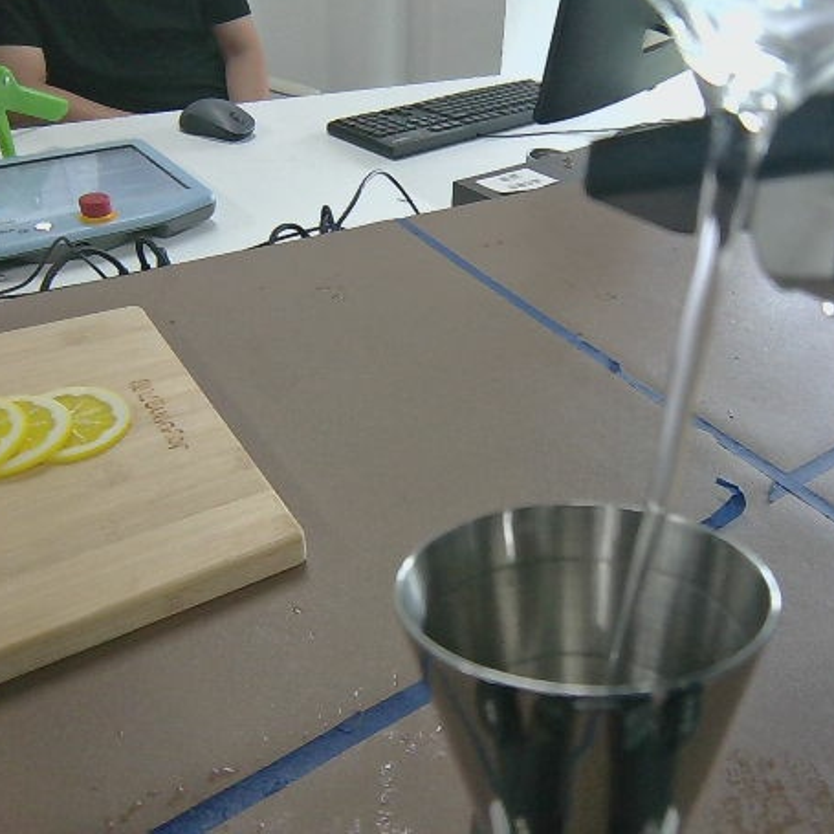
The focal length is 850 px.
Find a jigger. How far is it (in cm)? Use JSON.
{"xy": [508, 600], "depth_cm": 14.7}
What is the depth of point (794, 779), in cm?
30.9
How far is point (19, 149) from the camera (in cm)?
104.4
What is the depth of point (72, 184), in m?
0.903
